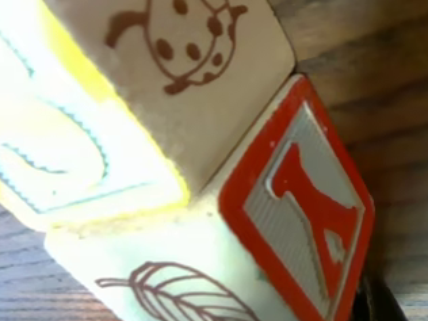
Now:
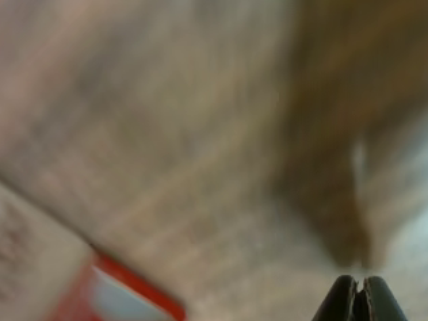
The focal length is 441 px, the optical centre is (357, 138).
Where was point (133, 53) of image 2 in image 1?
out of view
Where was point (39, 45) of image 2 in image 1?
out of view
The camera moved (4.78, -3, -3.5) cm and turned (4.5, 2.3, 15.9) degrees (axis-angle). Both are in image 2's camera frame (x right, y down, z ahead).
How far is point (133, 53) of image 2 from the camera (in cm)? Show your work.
Same point in image 1: out of view, so can't triangulate
Estimated depth ≈ 7.6 cm
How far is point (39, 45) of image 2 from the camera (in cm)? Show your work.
Same point in image 1: out of view, so can't triangulate
Estimated depth ≈ 7.5 cm
